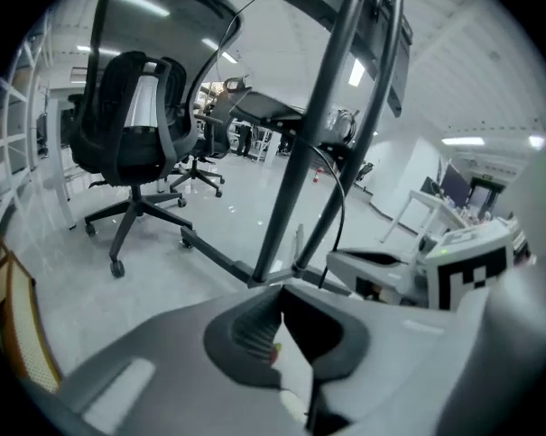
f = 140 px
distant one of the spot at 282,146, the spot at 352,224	The spot at 282,146
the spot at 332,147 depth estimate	384 mm
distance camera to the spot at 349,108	2816 mm
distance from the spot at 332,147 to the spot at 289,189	245 mm
